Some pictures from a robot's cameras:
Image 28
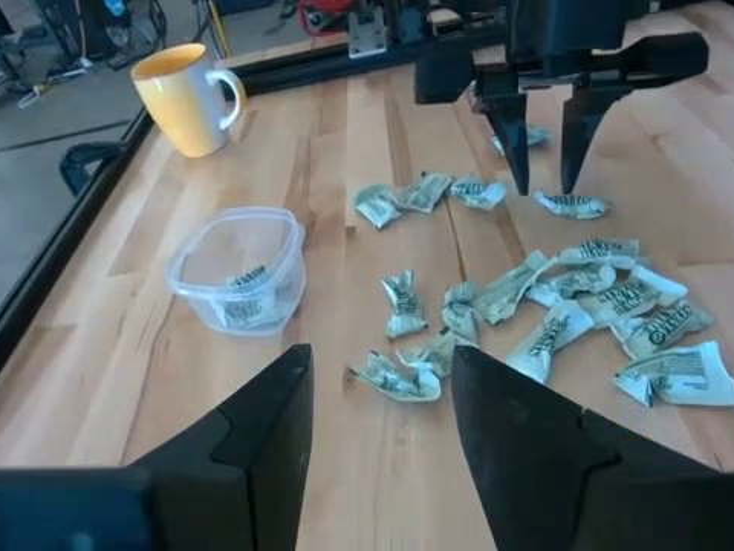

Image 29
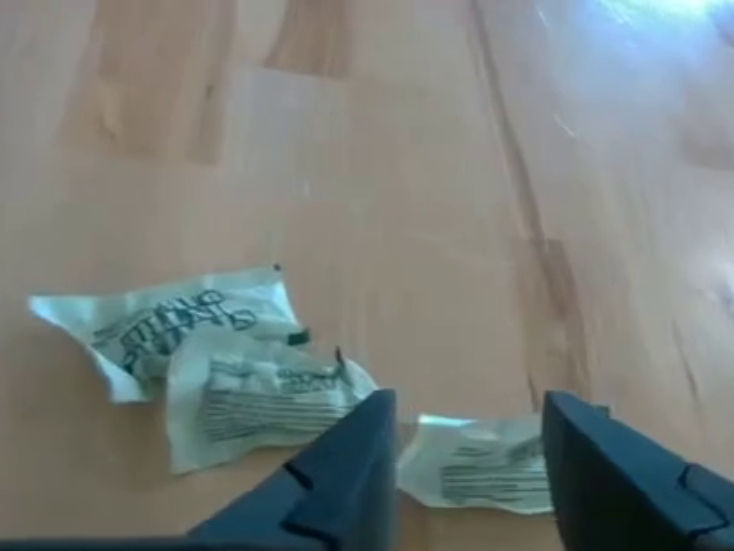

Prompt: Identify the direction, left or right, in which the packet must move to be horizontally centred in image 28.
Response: left

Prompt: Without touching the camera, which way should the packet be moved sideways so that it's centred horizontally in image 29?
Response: right

